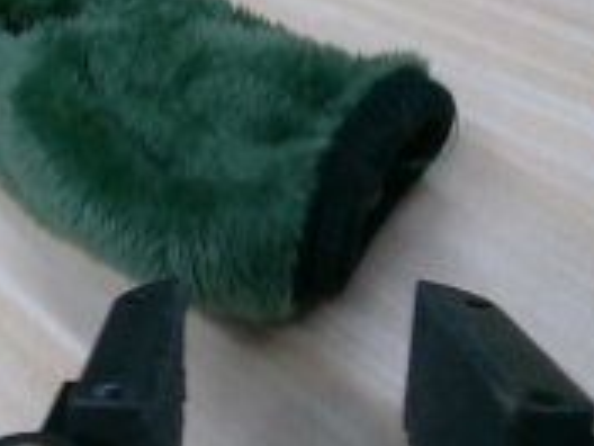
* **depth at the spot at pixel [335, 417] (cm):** 12.1
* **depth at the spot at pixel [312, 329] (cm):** 13.0
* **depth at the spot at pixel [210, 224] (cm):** 10.3
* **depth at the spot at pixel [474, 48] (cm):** 16.2
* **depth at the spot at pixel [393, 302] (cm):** 13.2
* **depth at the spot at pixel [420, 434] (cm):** 9.1
